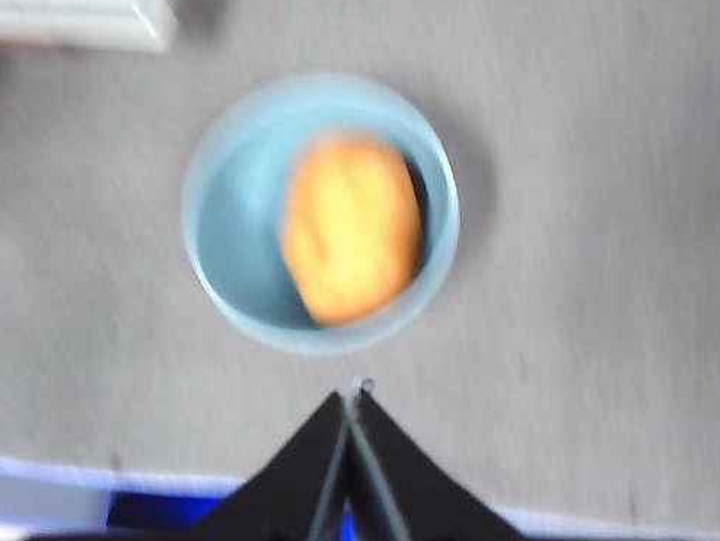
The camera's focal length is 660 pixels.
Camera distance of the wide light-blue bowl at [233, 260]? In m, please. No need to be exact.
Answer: 0.31 m from the camera.
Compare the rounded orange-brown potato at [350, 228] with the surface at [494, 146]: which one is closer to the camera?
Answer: The rounded orange-brown potato at [350, 228] is in front.
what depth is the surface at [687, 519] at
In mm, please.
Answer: Roughly 291 mm.
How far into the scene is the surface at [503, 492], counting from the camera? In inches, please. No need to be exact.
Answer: Around 12 in.
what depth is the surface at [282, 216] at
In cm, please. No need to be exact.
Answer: 34 cm or so.
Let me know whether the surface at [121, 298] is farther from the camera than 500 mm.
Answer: No
